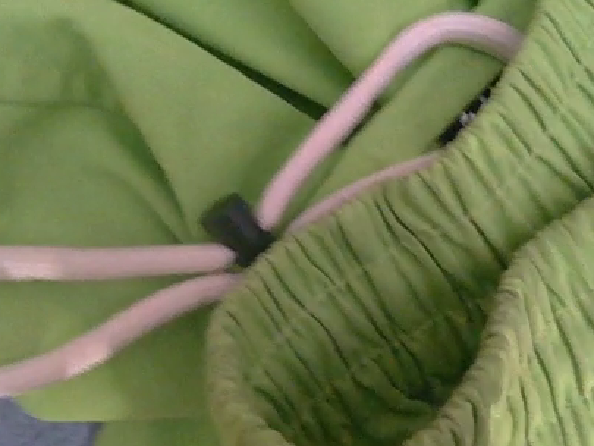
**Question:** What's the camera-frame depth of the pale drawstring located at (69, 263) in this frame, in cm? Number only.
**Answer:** 12.7

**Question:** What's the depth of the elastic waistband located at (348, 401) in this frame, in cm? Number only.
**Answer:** 11.8

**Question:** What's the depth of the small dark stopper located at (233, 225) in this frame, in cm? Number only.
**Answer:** 12.7

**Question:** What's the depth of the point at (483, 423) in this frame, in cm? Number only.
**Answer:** 9.3

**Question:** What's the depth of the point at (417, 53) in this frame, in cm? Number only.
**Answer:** 13.9

